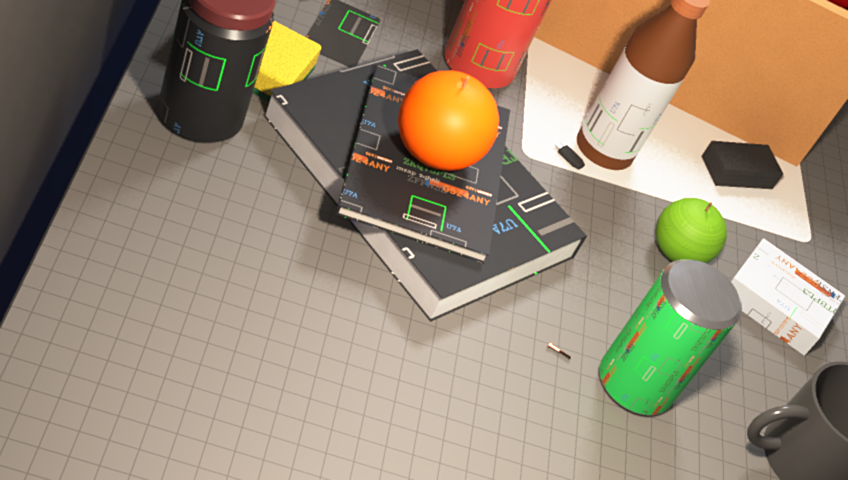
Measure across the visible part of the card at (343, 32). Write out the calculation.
True span ≈ 5.3 cm
Endpoints: (316, 19), (366, 44)
Span in the image = √((366 − 316)² + (44 − 19)²) = 56 px
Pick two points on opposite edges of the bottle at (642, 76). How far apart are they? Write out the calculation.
True span ≈ 5.6 cm
Endpoints: (617, 62), (673, 94)
Span in the image = √((673 − 617)² + (94 − 62)²) = 64 px
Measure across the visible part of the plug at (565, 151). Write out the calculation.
True span ≈ 3.2 cm
Endpoints: (557, 143), (581, 167)
Span in the image = √((581 − 557)² + (167 − 143)²) = 34 px
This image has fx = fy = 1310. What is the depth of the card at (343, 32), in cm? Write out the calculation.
Depth = focal length × true span ÷ span in the image = 1310 × 5.3 ÷ 56 = 124.0 cm
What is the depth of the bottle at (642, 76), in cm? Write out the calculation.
Depth = focal length × true span ÷ span in the image = 1310 × 5.6 ÷ 64 = 114.6 cm
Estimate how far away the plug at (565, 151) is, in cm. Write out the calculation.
Depth = focal length × true span ÷ span in the image = 1310 × 3.2 ÷ 34 = 123.3 cm
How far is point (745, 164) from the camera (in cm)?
125.1
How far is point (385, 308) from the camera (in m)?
1.023
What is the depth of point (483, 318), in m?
1.048
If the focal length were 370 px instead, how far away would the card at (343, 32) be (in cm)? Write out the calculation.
Depth = focal length × true span ÷ span in the image = 370 × 5.3 ÷ 56 = 35.0 cm
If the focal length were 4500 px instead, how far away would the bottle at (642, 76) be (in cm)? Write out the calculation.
Depth = focal length × true span ÷ span in the image = 4500 × 5.6 ÷ 64 = 393.8 cm
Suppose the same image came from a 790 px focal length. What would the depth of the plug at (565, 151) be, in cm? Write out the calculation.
Depth = focal length × true span ÷ span in the image = 790 × 3.2 ÷ 34 = 74.4 cm
